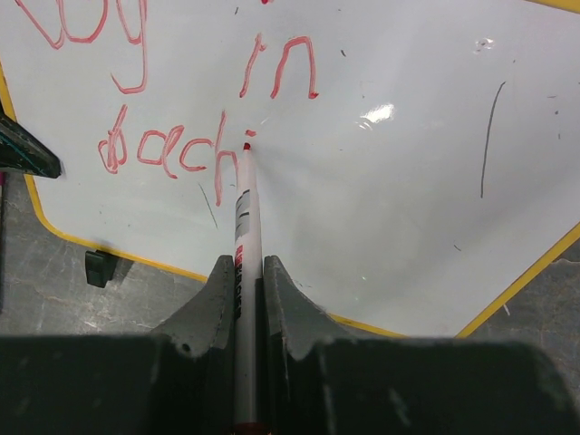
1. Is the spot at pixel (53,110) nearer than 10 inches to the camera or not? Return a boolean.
true
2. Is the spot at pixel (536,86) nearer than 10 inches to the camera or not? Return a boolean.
true
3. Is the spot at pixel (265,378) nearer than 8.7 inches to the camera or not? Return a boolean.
true
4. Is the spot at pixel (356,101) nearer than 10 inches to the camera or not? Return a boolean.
true
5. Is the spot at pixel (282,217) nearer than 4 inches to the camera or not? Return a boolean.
false
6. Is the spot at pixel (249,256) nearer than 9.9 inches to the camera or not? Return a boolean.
true
